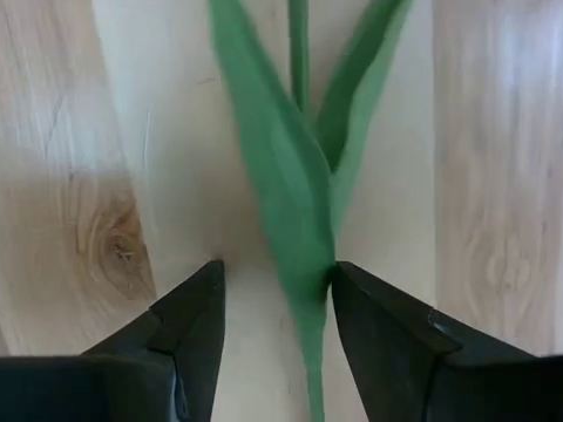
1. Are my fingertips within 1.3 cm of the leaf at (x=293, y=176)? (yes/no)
No
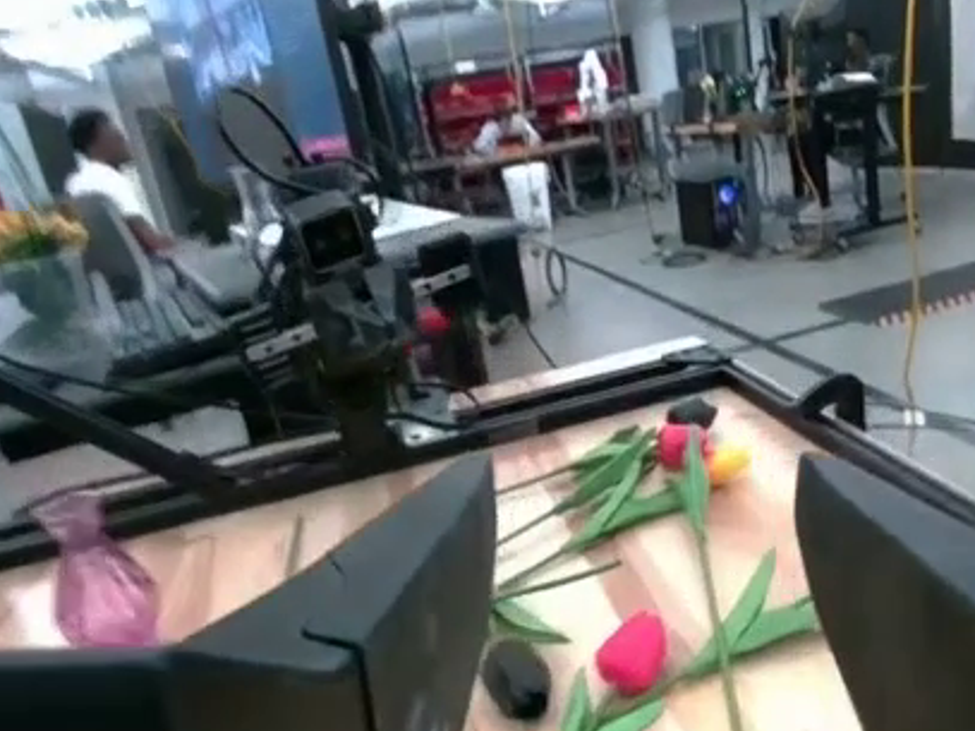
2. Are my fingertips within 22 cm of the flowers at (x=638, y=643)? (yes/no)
No
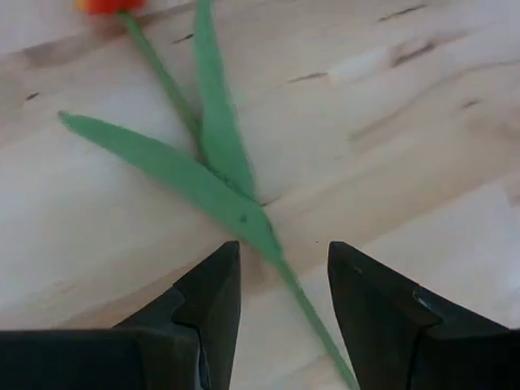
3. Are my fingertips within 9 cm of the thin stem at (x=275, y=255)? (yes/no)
Yes
